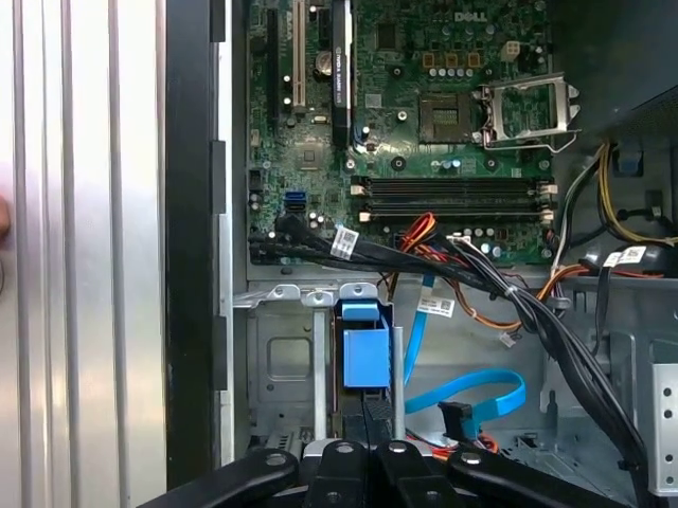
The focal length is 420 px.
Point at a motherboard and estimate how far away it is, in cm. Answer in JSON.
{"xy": [424, 106], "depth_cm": 33.7}
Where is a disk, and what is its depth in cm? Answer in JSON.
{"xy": [366, 355], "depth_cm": 19.3}
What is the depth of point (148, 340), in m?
0.35
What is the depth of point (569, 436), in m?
0.32
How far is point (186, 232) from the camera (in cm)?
17.6
